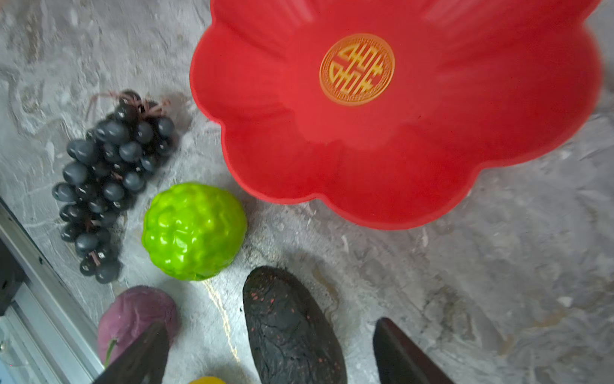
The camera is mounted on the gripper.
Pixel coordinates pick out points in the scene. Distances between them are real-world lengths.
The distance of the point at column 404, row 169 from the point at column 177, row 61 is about 0.250 metres.
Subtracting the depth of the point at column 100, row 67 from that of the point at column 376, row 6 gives -0.051 metres.
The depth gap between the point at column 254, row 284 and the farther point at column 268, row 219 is 0.049 metres.
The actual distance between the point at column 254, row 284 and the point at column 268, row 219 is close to 0.061 metres.
